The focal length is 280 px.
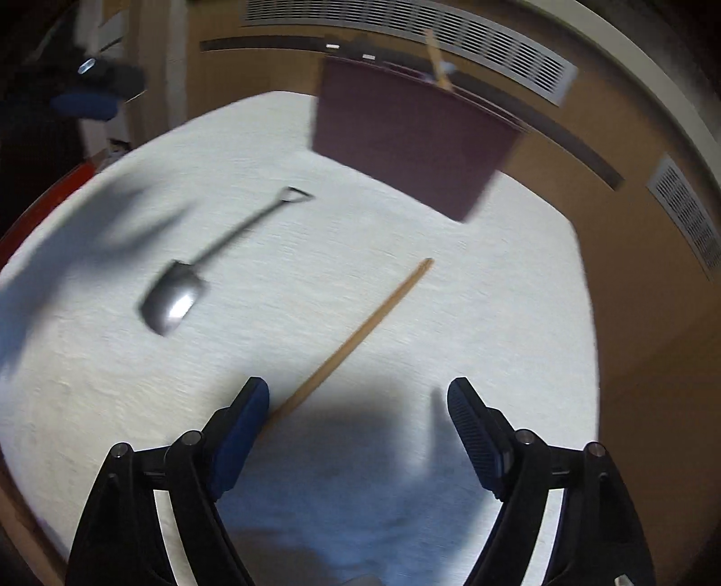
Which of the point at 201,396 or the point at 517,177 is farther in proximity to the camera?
the point at 517,177

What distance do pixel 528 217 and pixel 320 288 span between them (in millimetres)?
275

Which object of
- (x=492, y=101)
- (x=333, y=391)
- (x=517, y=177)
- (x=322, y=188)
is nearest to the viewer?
(x=333, y=391)

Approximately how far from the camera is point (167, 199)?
0.173 m

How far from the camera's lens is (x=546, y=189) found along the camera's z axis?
0.331m

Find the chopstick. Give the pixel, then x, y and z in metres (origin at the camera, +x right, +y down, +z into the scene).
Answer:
[365,331], at (0.003, 0.013, 0.147)

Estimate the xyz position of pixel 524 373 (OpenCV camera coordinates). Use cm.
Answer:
(10.8, 4.4, 15.4)

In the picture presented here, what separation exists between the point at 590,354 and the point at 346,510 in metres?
0.230

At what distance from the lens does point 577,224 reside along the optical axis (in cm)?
33.6

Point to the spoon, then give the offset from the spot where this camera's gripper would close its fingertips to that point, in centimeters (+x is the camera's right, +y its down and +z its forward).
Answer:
(189, 289), offset (-9.8, -4.6, 0.8)

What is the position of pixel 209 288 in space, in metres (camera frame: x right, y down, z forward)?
(-0.084, -0.010, 0.141)

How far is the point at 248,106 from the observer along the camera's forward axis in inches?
12.09

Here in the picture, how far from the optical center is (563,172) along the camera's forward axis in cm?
29.6

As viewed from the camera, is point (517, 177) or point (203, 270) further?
point (517, 177)

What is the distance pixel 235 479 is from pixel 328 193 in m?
0.203

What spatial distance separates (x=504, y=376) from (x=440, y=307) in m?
0.060

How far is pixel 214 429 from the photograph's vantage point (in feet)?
0.242

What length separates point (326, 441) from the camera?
11.2 centimetres

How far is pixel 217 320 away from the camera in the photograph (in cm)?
13.2
